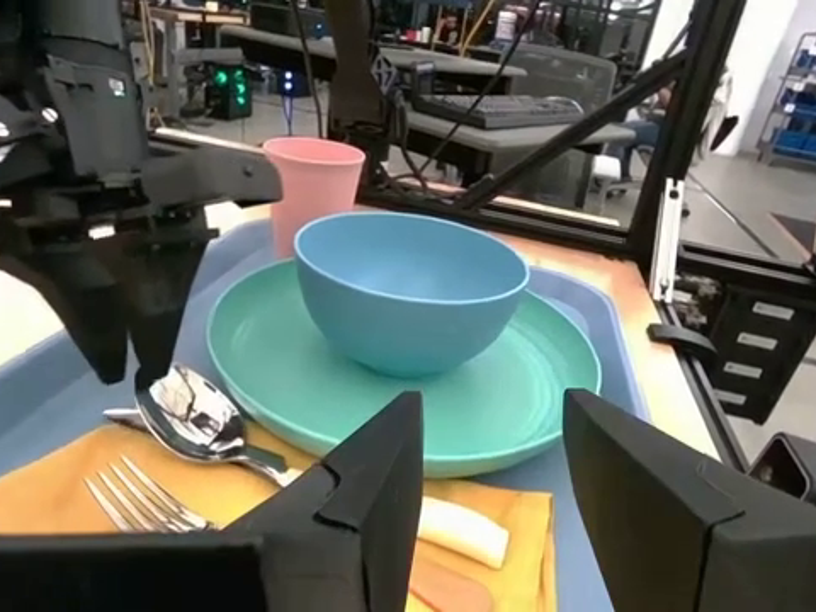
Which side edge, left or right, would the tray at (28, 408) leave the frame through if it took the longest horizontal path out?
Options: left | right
right

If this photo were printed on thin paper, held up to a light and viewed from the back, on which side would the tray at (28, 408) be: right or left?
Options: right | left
right

